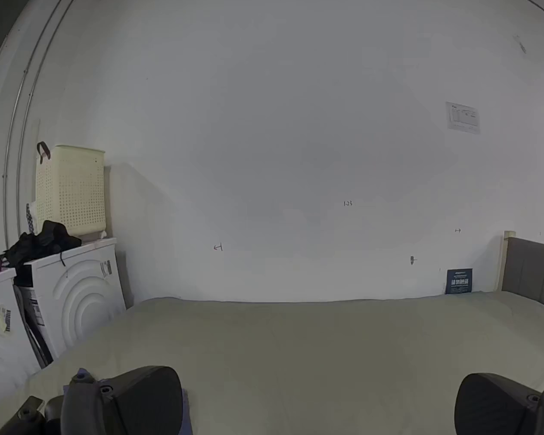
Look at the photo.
| the point at <370, 264>-the point at <285, 336> closer to camera | the point at <285, 336> |
| the point at <272, 227> depth | 118.4 centimetres |
| range to the point at <171, 226> | 127.0 centimetres |
| the point at <260, 180> depth (from camera) | 118.7 centimetres |
| the point at <367, 263> distance from lens | 111.8 centimetres |
| estimated depth of the point at <523, 171> | 93.9 centimetres |
